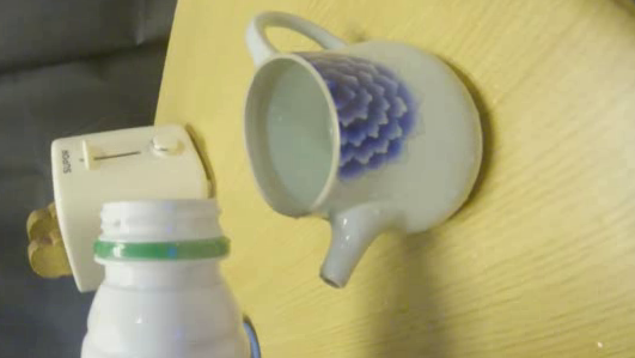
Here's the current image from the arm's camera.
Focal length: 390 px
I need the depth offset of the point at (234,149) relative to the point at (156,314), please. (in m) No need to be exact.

It's 0.26 m farther away.

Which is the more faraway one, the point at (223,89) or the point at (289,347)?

The point at (223,89) is further.

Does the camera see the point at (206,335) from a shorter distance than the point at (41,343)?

Yes.

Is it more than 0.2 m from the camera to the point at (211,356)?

No.

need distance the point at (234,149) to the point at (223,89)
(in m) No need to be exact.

It comes to 0.07 m.

